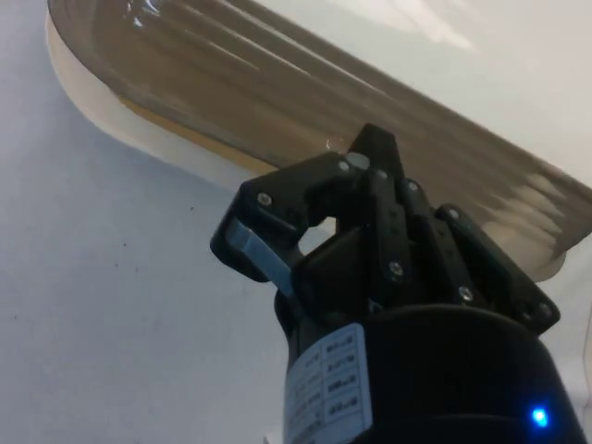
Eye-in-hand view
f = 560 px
For the surface at <252, 426> versus the cloth at <110, 306>, closer to the camera is the cloth at <110, 306>.
The distance from the camera to the surface at <174, 188> is 51.4 centimetres.
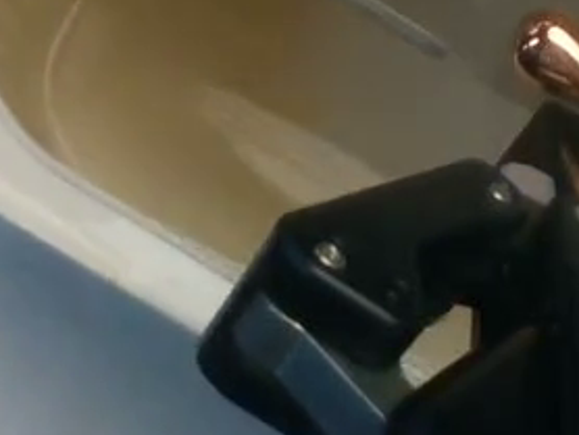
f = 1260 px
The distance from the camera to the surface at <159, 13> is 49.1 centimetres.
